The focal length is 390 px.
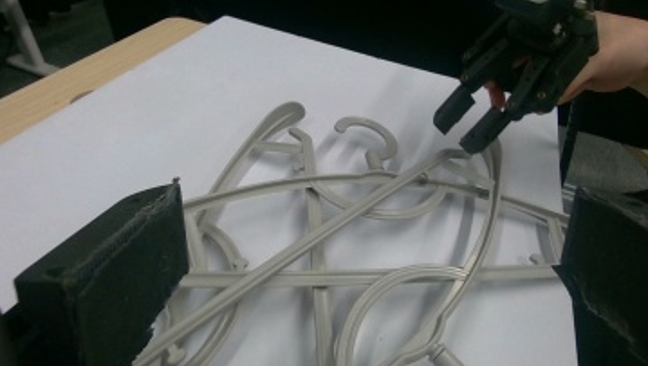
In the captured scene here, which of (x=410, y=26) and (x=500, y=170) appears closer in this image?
(x=500, y=170)

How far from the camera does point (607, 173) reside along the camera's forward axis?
149.8 cm

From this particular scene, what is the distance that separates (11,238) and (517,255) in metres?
0.394

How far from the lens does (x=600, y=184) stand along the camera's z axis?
1450mm

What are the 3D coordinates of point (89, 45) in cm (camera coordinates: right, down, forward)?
(-108.9, -63.9, 183.8)

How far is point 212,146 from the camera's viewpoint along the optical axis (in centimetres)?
39.0

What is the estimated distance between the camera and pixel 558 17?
0.890 ft

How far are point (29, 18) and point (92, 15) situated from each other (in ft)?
0.913

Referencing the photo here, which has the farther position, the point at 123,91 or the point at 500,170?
the point at 123,91

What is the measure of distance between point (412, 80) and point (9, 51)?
197.1 centimetres

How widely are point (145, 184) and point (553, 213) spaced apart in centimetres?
36.5

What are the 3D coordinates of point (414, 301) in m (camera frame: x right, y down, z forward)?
(0.066, 0.087, 0.287)

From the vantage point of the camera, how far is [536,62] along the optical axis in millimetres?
289

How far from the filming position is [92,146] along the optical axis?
14.73 inches

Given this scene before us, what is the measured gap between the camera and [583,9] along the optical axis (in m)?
0.266

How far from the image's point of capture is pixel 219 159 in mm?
378

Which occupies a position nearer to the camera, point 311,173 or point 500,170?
point 311,173
